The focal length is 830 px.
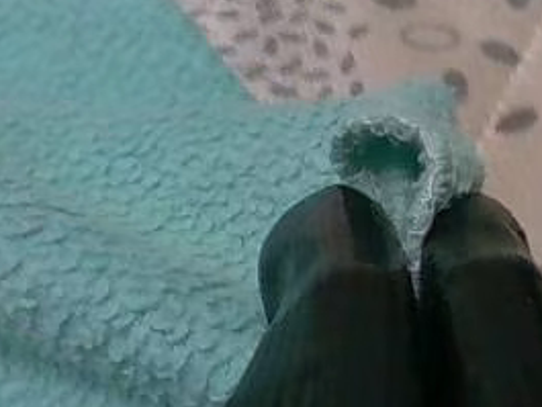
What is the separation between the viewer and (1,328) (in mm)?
112

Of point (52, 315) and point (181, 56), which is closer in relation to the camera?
point (52, 315)

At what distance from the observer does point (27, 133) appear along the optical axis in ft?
0.476

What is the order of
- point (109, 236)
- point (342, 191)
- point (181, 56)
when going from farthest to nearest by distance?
point (181, 56) > point (109, 236) > point (342, 191)

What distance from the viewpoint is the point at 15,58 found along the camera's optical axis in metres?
0.154

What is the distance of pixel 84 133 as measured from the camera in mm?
145

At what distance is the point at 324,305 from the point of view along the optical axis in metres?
0.071

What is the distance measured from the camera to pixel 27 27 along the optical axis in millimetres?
160

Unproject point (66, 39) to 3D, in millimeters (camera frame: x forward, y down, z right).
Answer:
(158, -30, -38)

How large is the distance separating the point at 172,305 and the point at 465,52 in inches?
3.46

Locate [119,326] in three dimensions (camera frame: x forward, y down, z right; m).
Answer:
(0.107, 0.015, -0.019)

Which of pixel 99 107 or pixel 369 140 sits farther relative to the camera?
pixel 99 107

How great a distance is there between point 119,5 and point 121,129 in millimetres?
34

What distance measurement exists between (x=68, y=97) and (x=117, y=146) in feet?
0.085

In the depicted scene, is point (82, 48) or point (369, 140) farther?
point (82, 48)

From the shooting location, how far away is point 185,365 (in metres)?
0.105

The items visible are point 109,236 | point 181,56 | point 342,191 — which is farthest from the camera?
point 181,56

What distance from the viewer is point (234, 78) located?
154 mm

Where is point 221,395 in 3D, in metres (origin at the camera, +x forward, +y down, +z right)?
(0.104, 0.024, -0.006)

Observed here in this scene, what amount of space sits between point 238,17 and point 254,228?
0.065m

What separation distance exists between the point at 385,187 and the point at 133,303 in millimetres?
35

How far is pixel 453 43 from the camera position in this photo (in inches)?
6.50

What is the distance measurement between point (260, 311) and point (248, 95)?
0.056m
